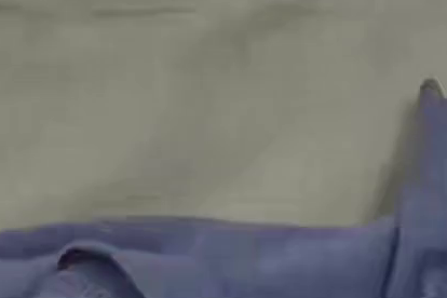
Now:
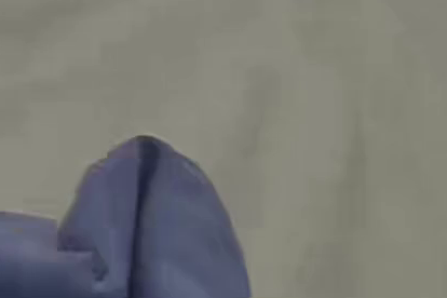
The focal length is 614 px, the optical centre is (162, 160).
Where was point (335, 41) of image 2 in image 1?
out of view
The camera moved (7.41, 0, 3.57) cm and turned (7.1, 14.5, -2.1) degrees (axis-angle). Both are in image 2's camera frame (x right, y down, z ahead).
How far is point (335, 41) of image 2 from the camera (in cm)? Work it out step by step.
Match in image 1: out of view, so can't triangulate
Depth ≈ 32.2 cm
